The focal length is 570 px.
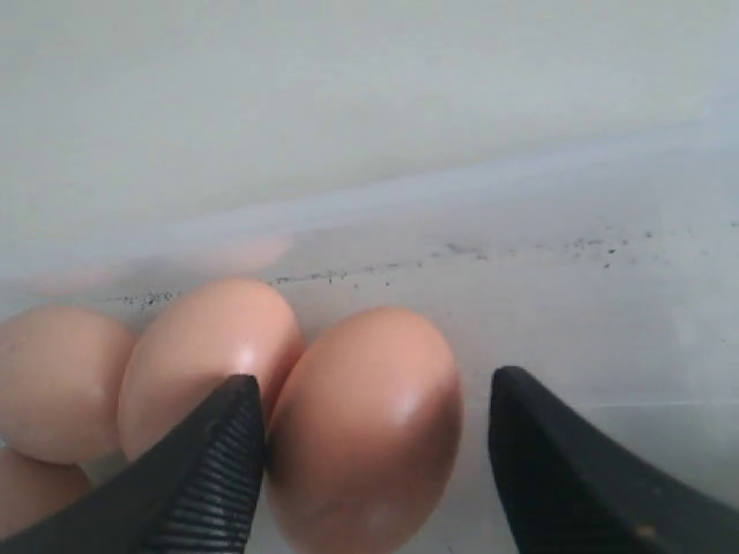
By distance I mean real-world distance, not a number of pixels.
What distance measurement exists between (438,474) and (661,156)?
0.095 meters

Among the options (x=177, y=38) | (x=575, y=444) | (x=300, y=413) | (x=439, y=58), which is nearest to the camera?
(x=575, y=444)

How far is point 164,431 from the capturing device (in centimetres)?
13.3

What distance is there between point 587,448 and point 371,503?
0.146 feet

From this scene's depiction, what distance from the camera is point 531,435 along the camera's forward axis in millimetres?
88

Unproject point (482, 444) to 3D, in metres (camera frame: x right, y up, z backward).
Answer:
(0.022, -0.037, -0.112)

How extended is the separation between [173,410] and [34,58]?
183mm

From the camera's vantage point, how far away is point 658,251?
14.2 centimetres

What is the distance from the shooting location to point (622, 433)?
140mm

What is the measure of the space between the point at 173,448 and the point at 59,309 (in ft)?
0.321

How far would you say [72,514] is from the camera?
0.070m

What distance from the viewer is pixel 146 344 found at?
0.472ft

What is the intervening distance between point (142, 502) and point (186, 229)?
13.4cm

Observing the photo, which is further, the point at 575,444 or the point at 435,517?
the point at 435,517

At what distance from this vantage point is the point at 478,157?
0.161 metres

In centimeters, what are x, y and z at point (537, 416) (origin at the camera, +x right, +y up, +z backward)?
(2.8, -2.6, -9.4)

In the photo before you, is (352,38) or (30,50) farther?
(30,50)

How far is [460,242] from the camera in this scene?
0.160 m

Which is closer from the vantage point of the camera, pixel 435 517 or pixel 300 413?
pixel 300 413

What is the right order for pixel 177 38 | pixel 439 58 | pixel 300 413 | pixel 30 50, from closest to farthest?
1. pixel 300 413
2. pixel 439 58
3. pixel 177 38
4. pixel 30 50

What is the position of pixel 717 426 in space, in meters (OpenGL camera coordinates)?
(0.081, -0.040, -0.133)

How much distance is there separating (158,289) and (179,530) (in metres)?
0.142

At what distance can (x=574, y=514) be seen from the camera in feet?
0.224
